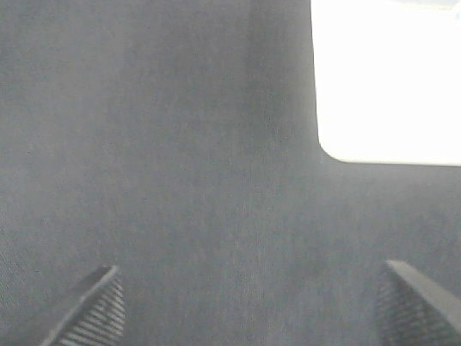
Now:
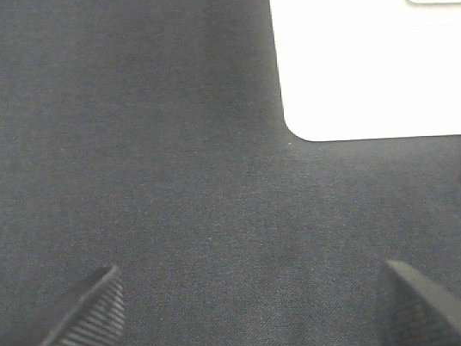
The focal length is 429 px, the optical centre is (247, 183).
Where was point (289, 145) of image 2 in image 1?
[321, 162]
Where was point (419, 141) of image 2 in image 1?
[451, 169]
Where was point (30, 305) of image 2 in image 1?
[64, 293]
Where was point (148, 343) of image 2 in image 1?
[171, 340]
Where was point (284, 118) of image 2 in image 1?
[318, 136]
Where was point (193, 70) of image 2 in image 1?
[233, 82]
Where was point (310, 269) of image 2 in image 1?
[334, 285]
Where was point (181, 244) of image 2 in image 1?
[209, 248]
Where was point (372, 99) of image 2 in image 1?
[408, 124]
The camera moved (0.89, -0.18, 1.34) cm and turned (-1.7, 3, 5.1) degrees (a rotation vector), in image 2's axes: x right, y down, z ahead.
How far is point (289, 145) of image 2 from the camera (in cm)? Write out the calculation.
Same point in image 1: (321, 162)
Lens distortion: small
With the camera's turn undone = (321, 162) rotated by (1.7, -3, -5.1) degrees = (296, 144)
Disparity in x = 296 - 289 = 7 px, too small to triangulate
Depth ≈ 44.9 cm
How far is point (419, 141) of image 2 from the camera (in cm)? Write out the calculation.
Same point in image 1: (451, 169)
Lens distortion: small
With the camera's turn undone = (451, 169) rotated by (1.7, -3, -5.1) degrees = (422, 140)
Disparity in x = 422 - 419 = 3 px, too small to triangulate
Depth ≈ 45.0 cm
